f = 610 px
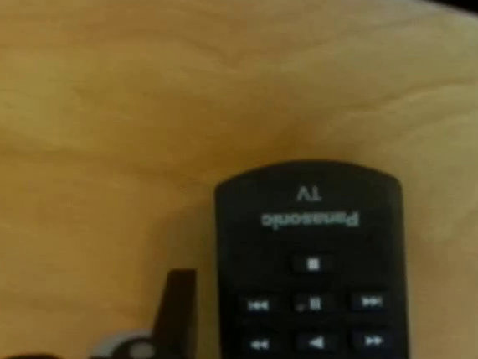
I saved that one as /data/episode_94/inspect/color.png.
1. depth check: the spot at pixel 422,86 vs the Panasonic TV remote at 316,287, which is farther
The spot at pixel 422,86.
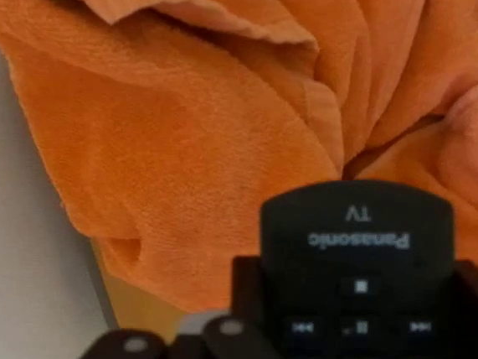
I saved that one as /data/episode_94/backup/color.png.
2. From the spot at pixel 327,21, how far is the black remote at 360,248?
0.162 m.
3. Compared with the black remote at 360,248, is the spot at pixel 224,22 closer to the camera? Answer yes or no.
No.
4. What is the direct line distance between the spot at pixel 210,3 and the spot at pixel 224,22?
0.011 m.
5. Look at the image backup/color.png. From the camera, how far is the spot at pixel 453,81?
0.304 m.
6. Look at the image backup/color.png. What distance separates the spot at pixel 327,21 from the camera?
0.284 m.
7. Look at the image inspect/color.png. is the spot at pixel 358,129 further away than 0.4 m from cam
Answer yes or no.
No.
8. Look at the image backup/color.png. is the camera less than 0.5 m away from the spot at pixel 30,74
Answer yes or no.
Yes.
